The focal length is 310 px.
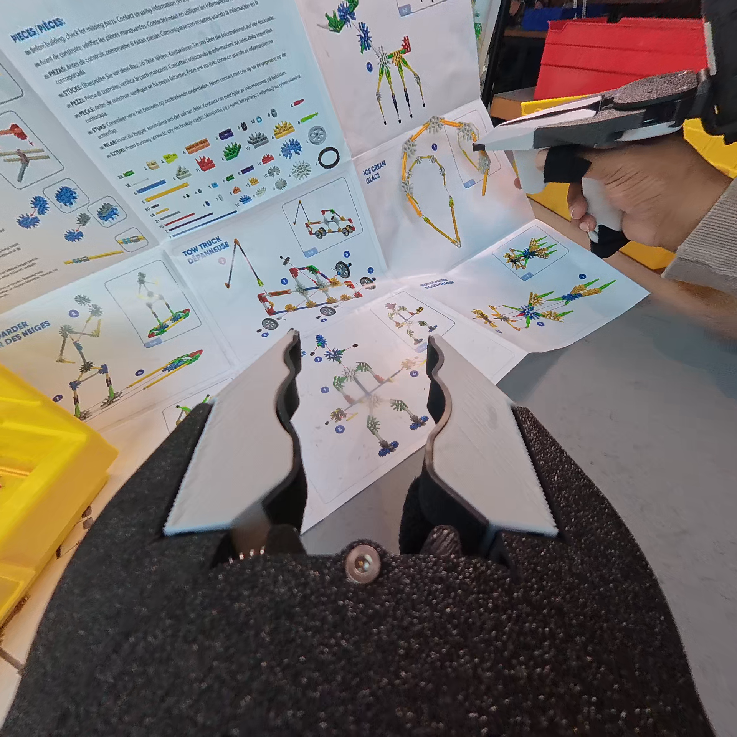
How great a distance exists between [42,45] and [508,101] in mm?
736

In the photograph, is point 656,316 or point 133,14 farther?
point 656,316

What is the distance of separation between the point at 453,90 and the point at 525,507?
417mm

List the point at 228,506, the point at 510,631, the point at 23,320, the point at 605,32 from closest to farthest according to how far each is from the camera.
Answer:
the point at 510,631, the point at 228,506, the point at 23,320, the point at 605,32

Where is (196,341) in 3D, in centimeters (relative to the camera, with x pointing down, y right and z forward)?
(-2.5, -15.7, 28.3)

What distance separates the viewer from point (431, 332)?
11.33 inches

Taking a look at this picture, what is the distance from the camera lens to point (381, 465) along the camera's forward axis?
0.676ft

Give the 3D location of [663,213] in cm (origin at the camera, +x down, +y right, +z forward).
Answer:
(-12.4, 23.7, 24.9)

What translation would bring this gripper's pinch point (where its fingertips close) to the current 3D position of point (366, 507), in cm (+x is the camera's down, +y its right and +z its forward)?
(9.9, -0.1, 3.6)

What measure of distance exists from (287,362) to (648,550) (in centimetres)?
21.9

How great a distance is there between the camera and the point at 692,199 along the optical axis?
23.5 cm

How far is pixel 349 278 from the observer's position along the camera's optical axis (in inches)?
13.12

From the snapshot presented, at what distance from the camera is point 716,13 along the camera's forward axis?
187 mm

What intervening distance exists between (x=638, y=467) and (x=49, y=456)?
13.53 inches

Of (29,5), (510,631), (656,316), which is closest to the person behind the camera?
(510,631)

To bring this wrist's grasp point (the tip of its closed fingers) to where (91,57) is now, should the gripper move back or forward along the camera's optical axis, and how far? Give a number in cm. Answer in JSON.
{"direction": "forward", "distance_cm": 4.4}

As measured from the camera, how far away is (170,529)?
0.061 meters

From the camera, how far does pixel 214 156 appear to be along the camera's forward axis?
0.248 m

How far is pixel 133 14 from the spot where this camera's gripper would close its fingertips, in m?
0.262

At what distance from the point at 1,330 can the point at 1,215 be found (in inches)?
3.93

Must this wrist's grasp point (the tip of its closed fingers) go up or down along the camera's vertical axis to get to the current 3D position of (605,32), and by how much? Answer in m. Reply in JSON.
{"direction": "up", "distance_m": 0.514}

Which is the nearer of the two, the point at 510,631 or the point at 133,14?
the point at 510,631

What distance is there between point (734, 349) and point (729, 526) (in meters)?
0.174

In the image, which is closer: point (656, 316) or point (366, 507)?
point (366, 507)

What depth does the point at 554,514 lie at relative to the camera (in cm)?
6.4

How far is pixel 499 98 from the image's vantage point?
64.1 centimetres

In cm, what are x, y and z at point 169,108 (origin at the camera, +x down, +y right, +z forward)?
(-18.8, -14.4, 22.3)
